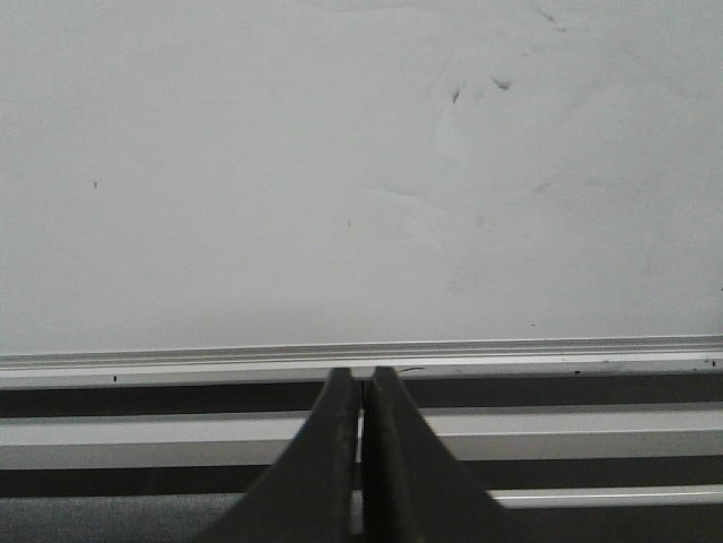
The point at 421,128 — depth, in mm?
206 mm
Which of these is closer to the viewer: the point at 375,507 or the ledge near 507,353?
the point at 375,507
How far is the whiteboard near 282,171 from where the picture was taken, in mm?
216 mm
